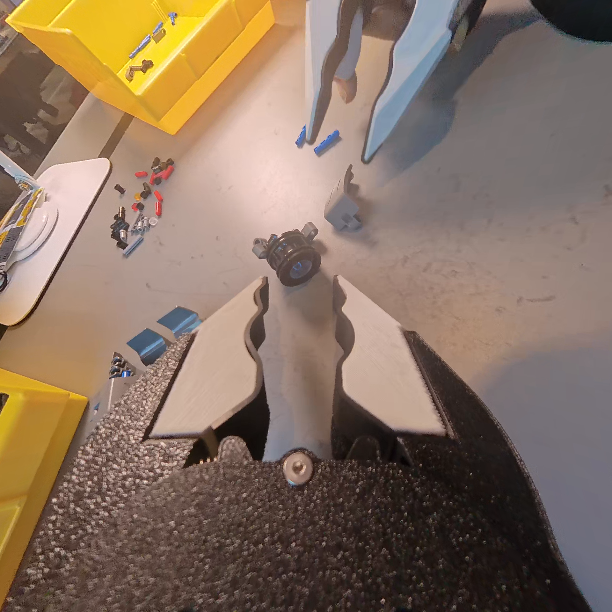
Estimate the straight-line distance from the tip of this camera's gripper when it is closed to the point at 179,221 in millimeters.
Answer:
166

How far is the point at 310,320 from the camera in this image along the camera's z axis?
0.167 m

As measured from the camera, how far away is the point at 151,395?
0.071m

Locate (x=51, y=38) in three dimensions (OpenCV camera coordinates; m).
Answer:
(-0.250, -0.263, 0.253)

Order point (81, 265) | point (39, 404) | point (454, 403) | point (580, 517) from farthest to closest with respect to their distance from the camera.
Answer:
point (81, 265) > point (39, 404) > point (580, 517) > point (454, 403)

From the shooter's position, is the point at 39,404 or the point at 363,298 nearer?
the point at 363,298

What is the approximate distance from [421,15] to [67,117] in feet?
8.725

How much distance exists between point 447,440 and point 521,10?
0.315 meters

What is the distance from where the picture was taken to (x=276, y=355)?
167 millimetres

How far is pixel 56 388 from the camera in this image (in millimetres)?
210

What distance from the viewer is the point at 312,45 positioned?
5.68 inches

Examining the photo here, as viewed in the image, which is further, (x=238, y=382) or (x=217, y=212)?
(x=217, y=212)

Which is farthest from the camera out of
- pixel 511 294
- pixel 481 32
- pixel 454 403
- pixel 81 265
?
pixel 81 265

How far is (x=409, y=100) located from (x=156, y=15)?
538mm

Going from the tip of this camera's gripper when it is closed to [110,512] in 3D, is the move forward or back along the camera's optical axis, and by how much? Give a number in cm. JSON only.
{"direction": "back", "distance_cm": 10.4}

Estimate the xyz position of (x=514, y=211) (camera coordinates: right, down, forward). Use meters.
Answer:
(0.120, -0.054, 0.148)

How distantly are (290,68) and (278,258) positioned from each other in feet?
0.805

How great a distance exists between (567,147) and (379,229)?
0.113m

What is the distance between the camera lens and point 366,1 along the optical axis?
0.159 metres

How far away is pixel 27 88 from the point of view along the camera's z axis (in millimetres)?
1203

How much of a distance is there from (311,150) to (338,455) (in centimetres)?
22.8

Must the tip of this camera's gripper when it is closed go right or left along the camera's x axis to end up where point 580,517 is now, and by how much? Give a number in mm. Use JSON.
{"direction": "right", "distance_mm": 108}

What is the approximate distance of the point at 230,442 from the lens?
5.9 centimetres

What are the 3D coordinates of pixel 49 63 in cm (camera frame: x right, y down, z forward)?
(-117.8, -111.5, 118.0)

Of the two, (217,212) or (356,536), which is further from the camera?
(217,212)

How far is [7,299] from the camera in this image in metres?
0.289

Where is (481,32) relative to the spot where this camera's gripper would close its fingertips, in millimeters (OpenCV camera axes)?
(136, -198, 47)
